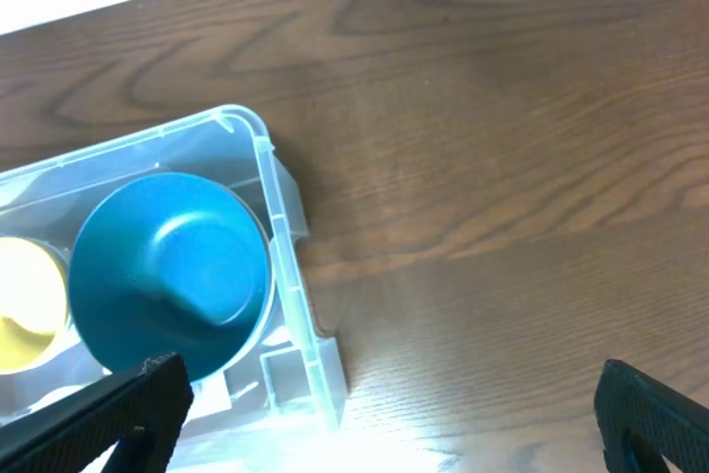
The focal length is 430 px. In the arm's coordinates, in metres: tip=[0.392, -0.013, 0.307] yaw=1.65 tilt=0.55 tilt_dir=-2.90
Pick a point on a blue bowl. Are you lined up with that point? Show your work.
Blue bowl: at (172, 275)
Spot straight below the gripper: (419, 308)
Gap right in the picture ≈ -0.228 m
Gap up in the picture ≈ 0.029 m
Picture right, in the arm's axes = (cos(yaw), sin(yaw)) = (cos(1.65), sin(1.65)) = (-0.079, 0.997)
Picture up, in the arm's axes = (-sin(yaw), cos(yaw)) = (-0.997, -0.079)
Move = gap right · picture right + gap up · picture up = -0.228 · (-0.079, 0.997) + 0.029 · (-0.997, -0.079) = (-0.011, -0.230) m
Target = tip + move = (0.392, -0.013) + (-0.011, -0.230) = (0.381, -0.243) m
Distance to move = √((-0.011)² + (-0.230)²) = 0.230 m
Lined up (within 0.02 m)? 0.230 ≥ 0.02, so no
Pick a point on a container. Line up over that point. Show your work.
Container: at (265, 406)
Spot straight below the gripper: (419, 308)
Gap right in the picture ≈ -0.149 m
Gap up in the picture ≈ -0.097 m
Picture right, in the arm's axes = (cos(yaw), sin(yaw)) = (cos(1.65), sin(1.65)) = (-0.079, 0.997)
Picture up, in the arm's axes = (-sin(yaw), cos(yaw)) = (-0.997, -0.079)
Move = gap right · picture right + gap up · picture up = -0.149 · (-0.079, 0.997) + (-0.097) · (-0.997, -0.079) = (0.108, -0.141) m
Target = tip + move = (0.392, -0.013) + (0.108, -0.141) = (0.500, -0.154) m
Distance to move = √(0.108² + (-0.141)²) = 0.178 m
Already lined up (within 0.02 m)? 0.178 ≥ 0.02, so no
